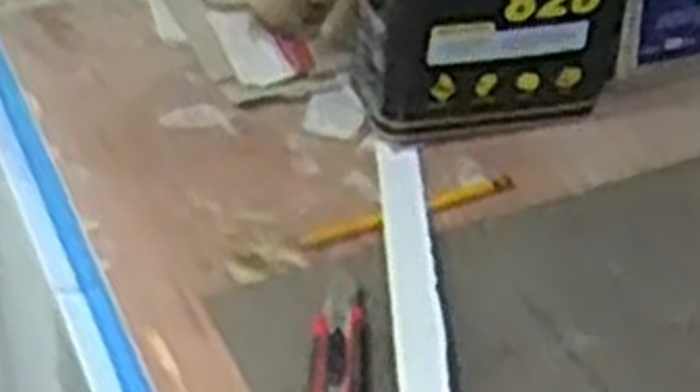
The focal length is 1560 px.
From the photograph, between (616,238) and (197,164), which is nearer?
(616,238)

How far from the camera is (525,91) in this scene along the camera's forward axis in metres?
1.072

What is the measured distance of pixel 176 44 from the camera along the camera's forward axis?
1.185m

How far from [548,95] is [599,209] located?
116mm

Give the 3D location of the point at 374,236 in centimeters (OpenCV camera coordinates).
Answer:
(1.6, 2.6, 99.4)

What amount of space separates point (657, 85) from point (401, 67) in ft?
0.675

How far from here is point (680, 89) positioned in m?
1.139

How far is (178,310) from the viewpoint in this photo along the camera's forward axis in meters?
0.953

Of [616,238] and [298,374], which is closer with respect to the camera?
[298,374]

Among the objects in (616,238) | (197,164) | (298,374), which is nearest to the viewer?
(298,374)

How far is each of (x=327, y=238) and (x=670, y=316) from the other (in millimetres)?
223

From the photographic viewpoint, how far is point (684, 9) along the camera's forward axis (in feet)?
3.672

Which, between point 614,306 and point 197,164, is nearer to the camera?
point 614,306

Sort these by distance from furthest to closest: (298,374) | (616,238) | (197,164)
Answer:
(197,164) → (616,238) → (298,374)

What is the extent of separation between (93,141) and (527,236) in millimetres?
315

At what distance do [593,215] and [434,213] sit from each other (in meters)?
0.107

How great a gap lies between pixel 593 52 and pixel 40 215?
0.405 metres

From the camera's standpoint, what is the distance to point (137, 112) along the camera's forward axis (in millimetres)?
1129

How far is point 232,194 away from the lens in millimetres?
1060

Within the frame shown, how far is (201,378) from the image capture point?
907mm

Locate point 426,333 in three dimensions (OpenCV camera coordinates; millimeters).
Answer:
(44, 79, 893)

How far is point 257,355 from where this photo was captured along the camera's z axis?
917mm

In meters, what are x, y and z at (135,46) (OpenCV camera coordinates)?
(-0.163, -0.114, 1.191)
